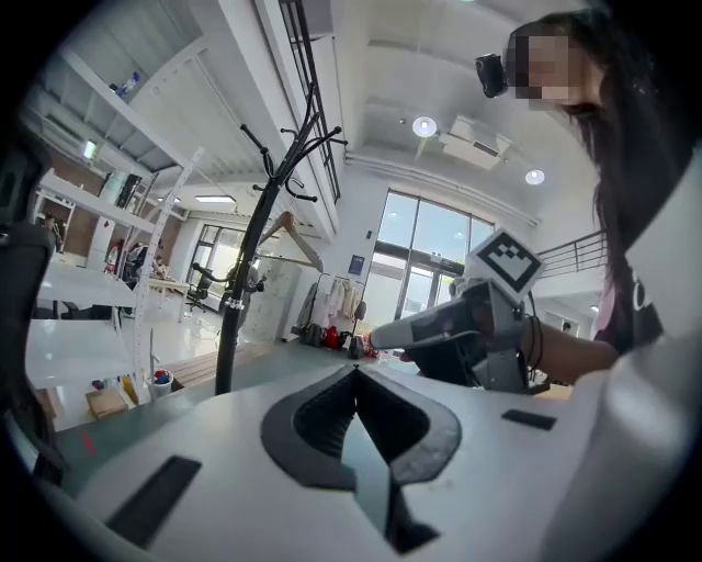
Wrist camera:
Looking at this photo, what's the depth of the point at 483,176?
approx. 12.2 ft
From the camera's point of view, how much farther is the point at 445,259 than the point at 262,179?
approx. 6.2 ft
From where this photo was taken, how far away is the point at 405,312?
approx. 13.1 ft
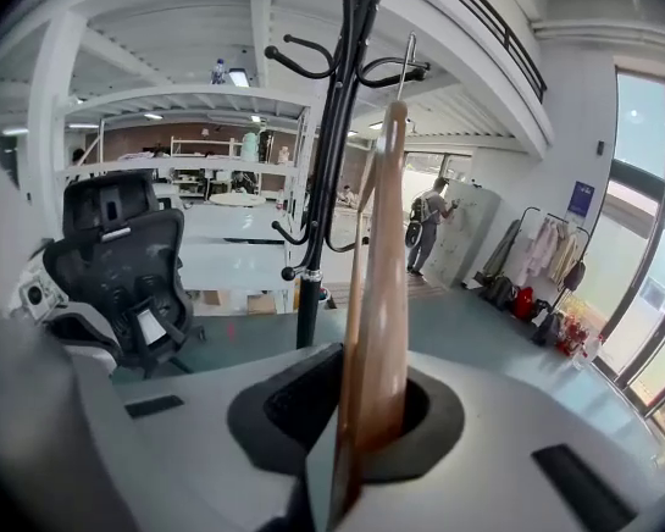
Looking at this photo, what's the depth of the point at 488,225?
approx. 8.3 ft
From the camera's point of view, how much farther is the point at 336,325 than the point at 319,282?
approx. 3.9 ft
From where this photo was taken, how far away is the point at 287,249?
approx. 6.0 ft
